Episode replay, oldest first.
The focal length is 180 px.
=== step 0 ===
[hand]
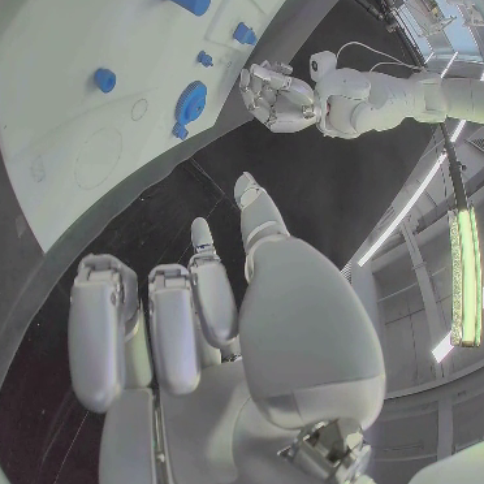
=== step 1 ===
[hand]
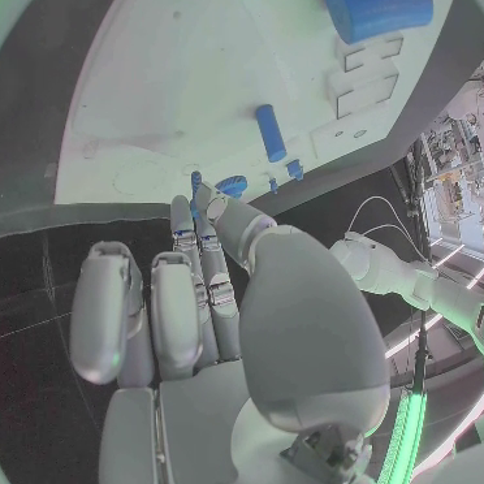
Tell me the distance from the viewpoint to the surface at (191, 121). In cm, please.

The z-distance from the camera to the surface at (191, 121) is 14.1 cm.

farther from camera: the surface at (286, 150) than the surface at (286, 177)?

no

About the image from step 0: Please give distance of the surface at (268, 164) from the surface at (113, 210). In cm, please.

The direct distance between the surface at (268, 164) and the surface at (113, 210) works out to 73.6 cm.

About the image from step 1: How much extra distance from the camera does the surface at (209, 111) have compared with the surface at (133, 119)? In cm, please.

Seen from the camera, the surface at (209, 111) lies further off than the surface at (133, 119) by about 2.6 cm.

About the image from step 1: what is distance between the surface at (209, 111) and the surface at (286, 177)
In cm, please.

The vector from the surface at (209, 111) to the surface at (286, 177) has a length of 26.5 cm.

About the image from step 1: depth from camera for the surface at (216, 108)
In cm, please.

Along the camera's viewing axis, the surface at (216, 108) is 13.6 cm out.

